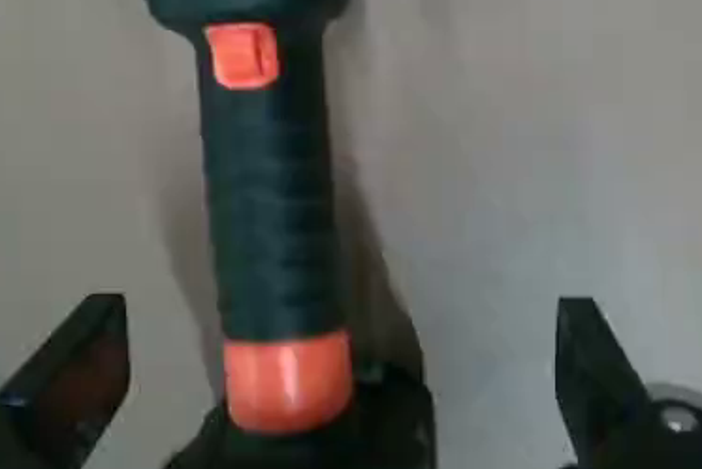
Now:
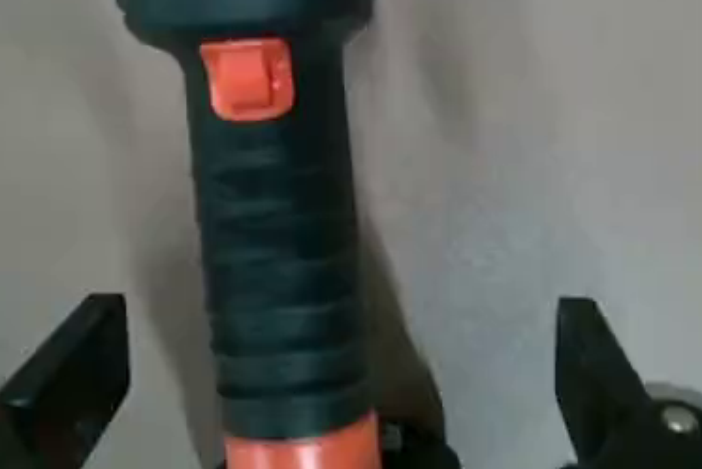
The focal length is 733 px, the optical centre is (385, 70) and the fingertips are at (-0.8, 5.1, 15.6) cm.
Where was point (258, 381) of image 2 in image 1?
[248, 300]
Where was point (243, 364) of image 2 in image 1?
[237, 283]
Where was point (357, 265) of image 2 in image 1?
[332, 209]
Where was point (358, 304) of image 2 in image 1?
[335, 245]
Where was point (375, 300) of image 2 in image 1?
[361, 253]
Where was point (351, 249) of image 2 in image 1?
[327, 195]
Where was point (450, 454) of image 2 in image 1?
[425, 392]
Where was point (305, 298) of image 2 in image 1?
[286, 234]
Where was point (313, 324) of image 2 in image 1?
[292, 255]
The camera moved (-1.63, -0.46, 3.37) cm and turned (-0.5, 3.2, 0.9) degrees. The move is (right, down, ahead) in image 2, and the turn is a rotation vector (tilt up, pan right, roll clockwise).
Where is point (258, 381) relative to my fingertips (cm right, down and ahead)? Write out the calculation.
Match in image 1: (248, 300)
Lens distortion: small
With the camera's turn undone = (248, 300) rotated by (0.5, -3.2, -0.9) degrees = (209, 298)
Parallax in y = 298 − 381 = -83 px
Pixels from centre = 298 − 70 = 228 px
Depth = (focal length × move down − pixels from centre × move ahead) / parallax = (733 × (-0.46) − 228 × 3.37) / (-83) = (-337.18 − 768.36) / (-83) = -1105.54 / (-83) = 13.3 cm
Right of the camera = (x − centre x) × depth / focal length = (258 − 385) × 13.3 / 733 = -2.3 cm
Down from the camera = (y − centre y) × depth / focal length = (381 − 70) × 13.3 / 733 = 5.6 cm
Offset = (right, down, depth) − fingertips = (-2.3, 5.6, 13.3) − (-0.8, 5.1, 15.6) = (-1.5, 0.5, -2.3) cm
Between the fingers? yes
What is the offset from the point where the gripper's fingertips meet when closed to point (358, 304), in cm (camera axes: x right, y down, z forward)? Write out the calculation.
Match in image 1: (335, 245)
Lens distortion: small
With the camera's turn undone = (335, 245) rotated by (0.5, -3.2, -0.9) degrees = (297, 240)
Parallax in y = 240 − 304 = -64 px
Pixels from centre = 240 − 70 = 170 px
Depth = (focal length × move down − pixels from centre × move ahead) / parallax = (733 × (-0.46) − 170 × 3.37) / (-64) = (-337.18 − 572.9) / (-64) = -910.08 / (-64) = 14.2 cm
Right of the camera = (x − centre x) × depth / focal length = (358 − 385) × 14.2 / 733 = -0.5 cm
Down from the camera = (y − centre y) × depth / focal length = (304 − 70) × 14.2 / 733 = 4.5 cm
Offset = (right, down, depth) − fingertips = (-0.5, 4.5, 14.2) − (-0.8, 5.1, 15.6) = (0.3, -0.6, -1.4) cm
Between the fingers? yes
